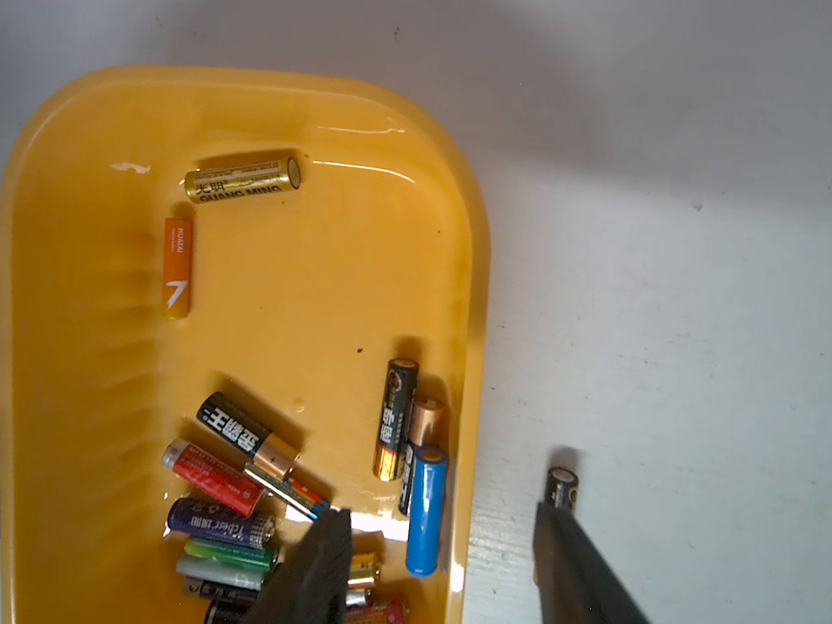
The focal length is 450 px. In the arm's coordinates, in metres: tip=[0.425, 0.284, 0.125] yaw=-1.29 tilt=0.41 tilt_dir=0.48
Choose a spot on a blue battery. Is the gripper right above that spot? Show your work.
Blue battery: pixel (431, 458)
Going straight down, the gripper lands at: (457, 385)
Gap right in the picture ≈ -0.010 m
Gap up in the picture ≈ -0.024 m
Picture right, in the arm's axes = (cos(yaw), sin(yaw)) = (cos(-1.29), sin(-1.29)) = (0.277, -0.961)
Picture up, in the arm's axes = (-sin(yaw), cos(yaw)) = (0.961, 0.277)
Move = gap right × picture right + gap up × picture up = -0.010 × (0.277, -0.961) + (-0.024) × (0.961, 0.277) = (-0.026, 0.003) m
Target = tip + move = (0.425, 0.284) + (-0.026, 0.003) = (0.399, 0.287) m
Distance to move = √((-0.026)² + 0.003²) = 0.026 m
Lined up (within 0.02 m)? 0.026 ≥ 0.02, so no
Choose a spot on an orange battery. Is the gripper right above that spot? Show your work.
Orange battery: pixel (175, 288)
Going straight down, the gripper lands at: (457, 385)
Gap right in the picture ≈ -0.127 m
Gap up in the picture ≈ 0.040 m
Picture right, in the arm's axes = (cos(yaw), sin(yaw)) = (cos(-1.29), sin(-1.29)) = (0.277, -0.961)
Picture up, in the arm's axes = (-sin(yaw), cos(yaw)) = (0.961, 0.277)
Move = gap right × picture right + gap up × picture up = -0.127 × (0.277, -0.961) + 0.040 × (0.961, 0.277) = (0.003, 0.133) m
Target = tip + move = (0.425, 0.284) + (0.003, 0.133) = (0.428, 0.417) m
Distance to move = √(0.003² + 0.133²) = 0.133 m
Lined up (within 0.02 m)? 0.133 ≥ 0.02, so no
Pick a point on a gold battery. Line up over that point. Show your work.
Gold battery: pixel (268, 175)
Going straight down, the gripper lands at: (457, 385)
Gap right in the picture ≈ -0.080 m
Gap up in the picture ≈ 0.086 m
Picture right, in the arm's axes = (cos(yaw), sin(yaw)) = (cos(-1.29), sin(-1.29)) = (0.277, -0.961)
Picture up, in the arm's axes = (-sin(yaw), cos(yaw)) = (0.961, 0.277)
Move = gap right × picture right + gap up × picture up = -0.080 × (0.277, -0.961) + 0.086 × (0.961, 0.277) = (0.060, 0.101) m
Target = tip + move = (0.425, 0.284) + (0.060, 0.101) = (0.485, 0.385) m
Distance to move = √(0.060² + 0.101²) = 0.117 m
Lined up already (within 0.02 m)? 0.117 ≥ 0.02, so no
